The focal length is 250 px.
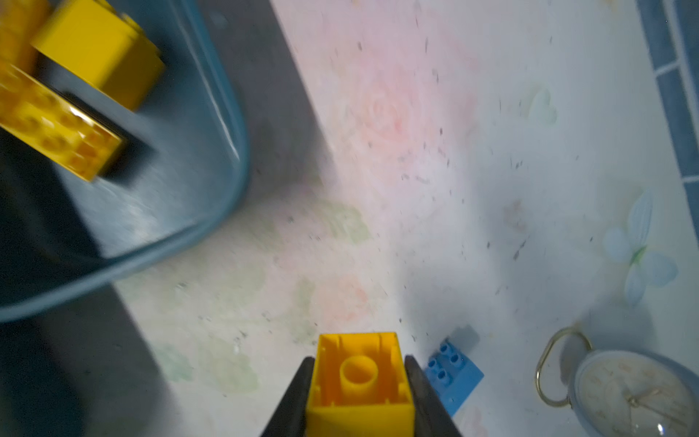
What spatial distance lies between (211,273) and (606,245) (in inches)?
15.36

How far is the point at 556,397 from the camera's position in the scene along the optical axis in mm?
259

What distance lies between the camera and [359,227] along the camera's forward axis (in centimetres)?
20.8

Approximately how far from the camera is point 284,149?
19.4 centimetres

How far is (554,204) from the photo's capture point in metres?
0.252

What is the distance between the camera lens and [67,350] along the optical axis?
163 millimetres

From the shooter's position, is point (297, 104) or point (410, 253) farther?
point (410, 253)

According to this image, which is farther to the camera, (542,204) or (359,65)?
(542,204)

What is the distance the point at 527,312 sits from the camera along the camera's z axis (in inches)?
9.75

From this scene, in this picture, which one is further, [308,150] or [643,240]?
[643,240]

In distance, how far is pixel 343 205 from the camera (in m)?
0.205

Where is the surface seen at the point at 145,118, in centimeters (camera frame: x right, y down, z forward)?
(-14.2, -7.0, 16.8)

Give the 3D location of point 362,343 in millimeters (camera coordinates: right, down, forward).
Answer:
(3, 39, 88)

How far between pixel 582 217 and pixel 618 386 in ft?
0.484

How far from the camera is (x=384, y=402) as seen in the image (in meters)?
0.075

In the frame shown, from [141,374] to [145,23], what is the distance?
0.227 metres

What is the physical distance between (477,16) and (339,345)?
28.8cm
